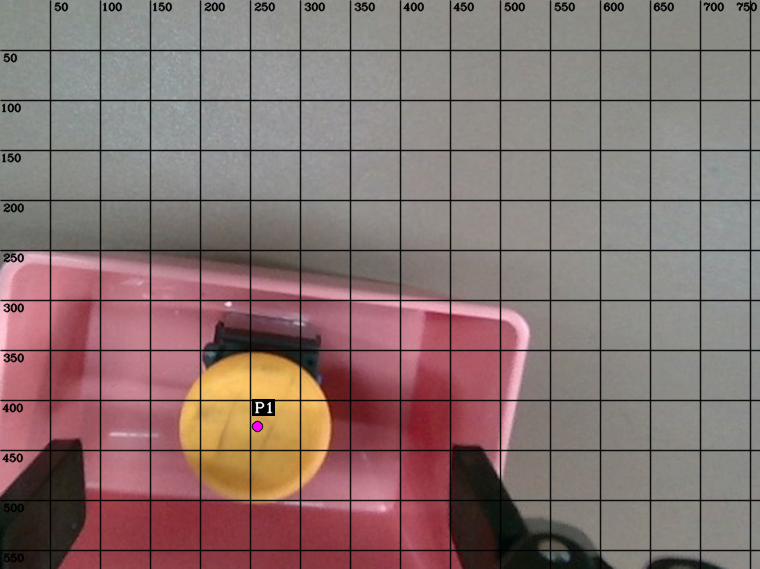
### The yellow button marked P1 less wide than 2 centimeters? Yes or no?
No.

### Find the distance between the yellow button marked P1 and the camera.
15.8 centimeters.

